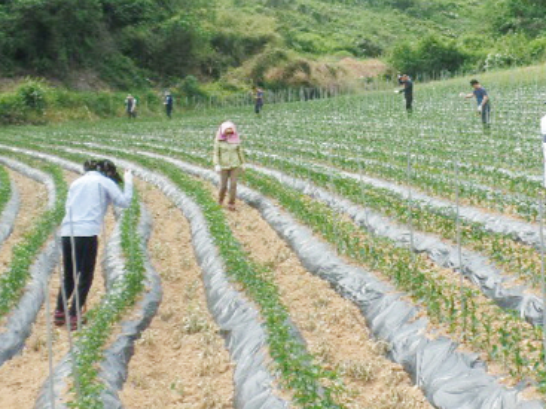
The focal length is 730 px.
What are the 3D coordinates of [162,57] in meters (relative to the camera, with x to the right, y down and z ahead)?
(-6.60, -8.92, 45.23)

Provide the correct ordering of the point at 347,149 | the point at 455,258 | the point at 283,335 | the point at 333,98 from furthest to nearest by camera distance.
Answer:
the point at 333,98, the point at 347,149, the point at 455,258, the point at 283,335

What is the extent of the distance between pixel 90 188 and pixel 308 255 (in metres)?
2.94

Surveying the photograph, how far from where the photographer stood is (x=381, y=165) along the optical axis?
47.0ft

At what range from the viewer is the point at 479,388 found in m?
4.64

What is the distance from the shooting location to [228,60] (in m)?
48.0

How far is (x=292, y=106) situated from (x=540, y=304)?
3135 cm

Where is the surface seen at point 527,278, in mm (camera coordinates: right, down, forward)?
(2353, 686, 6528)

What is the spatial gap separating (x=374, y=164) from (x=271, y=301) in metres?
8.79

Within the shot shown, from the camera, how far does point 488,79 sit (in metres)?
35.6

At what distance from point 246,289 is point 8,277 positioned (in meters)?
2.63

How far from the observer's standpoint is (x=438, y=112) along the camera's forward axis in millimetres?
24557

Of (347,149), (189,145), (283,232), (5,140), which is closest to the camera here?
(283,232)

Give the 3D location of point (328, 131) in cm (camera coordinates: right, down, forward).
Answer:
(172, -225, 2249)

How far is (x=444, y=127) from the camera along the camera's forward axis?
20268 mm

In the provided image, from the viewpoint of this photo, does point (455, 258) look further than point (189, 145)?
No

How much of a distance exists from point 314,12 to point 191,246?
178 feet

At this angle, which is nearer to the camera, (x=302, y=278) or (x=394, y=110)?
(x=302, y=278)

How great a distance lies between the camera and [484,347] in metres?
5.15

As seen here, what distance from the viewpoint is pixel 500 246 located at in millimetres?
7504

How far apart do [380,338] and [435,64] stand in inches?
1648

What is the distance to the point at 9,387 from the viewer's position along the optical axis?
6.09 m
